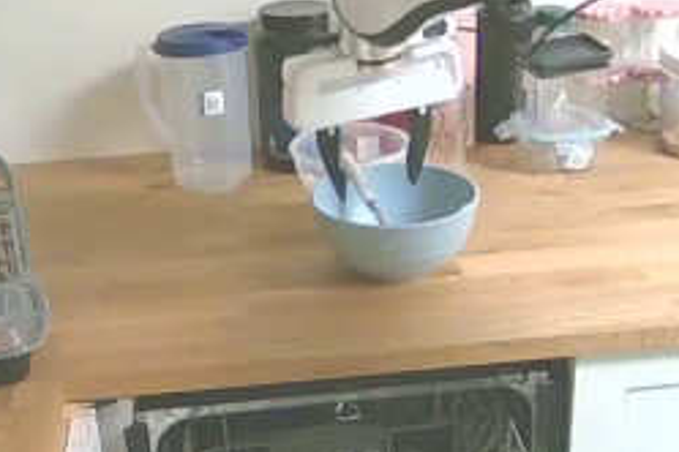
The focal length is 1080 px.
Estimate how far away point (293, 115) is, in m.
1.132
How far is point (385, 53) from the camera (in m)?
1.106
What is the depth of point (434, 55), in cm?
115.8
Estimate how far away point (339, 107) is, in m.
1.144
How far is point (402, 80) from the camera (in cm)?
115.8
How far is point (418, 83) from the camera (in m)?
1.166
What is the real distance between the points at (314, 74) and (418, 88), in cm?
12.6
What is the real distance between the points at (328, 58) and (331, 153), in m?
0.110
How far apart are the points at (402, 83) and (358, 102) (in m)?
0.053
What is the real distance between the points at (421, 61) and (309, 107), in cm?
13.5
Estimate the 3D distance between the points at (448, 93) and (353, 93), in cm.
11.6
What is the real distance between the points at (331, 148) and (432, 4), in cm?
28.2
